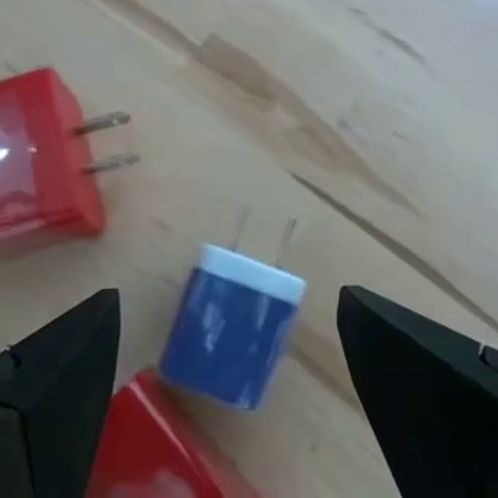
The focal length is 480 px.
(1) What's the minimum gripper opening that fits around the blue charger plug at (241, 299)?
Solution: ~29 millimeters.
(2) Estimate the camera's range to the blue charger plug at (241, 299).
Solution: ~124 millimeters.
